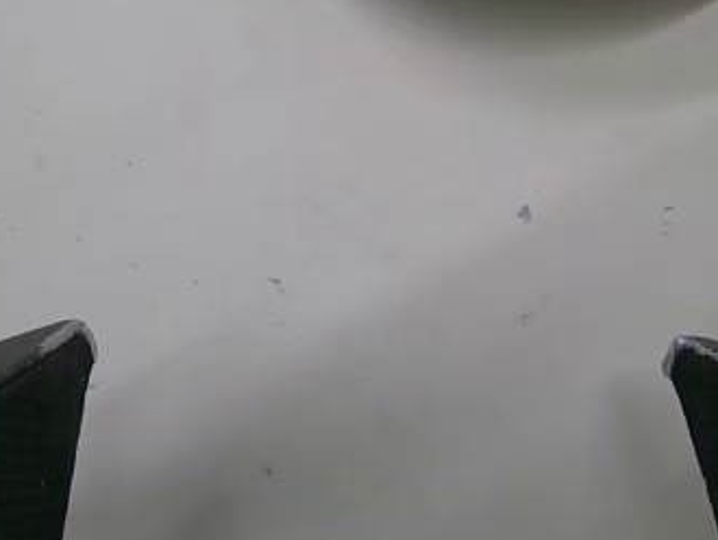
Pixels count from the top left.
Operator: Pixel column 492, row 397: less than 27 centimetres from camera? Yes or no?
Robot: Yes
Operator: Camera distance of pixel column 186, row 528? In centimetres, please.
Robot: 12.0 centimetres
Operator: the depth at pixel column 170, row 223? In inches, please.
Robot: 5.6 inches
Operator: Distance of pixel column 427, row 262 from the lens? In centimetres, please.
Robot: 13.5 centimetres
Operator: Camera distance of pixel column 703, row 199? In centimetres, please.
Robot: 13.3 centimetres
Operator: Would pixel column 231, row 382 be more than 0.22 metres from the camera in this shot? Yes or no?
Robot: No
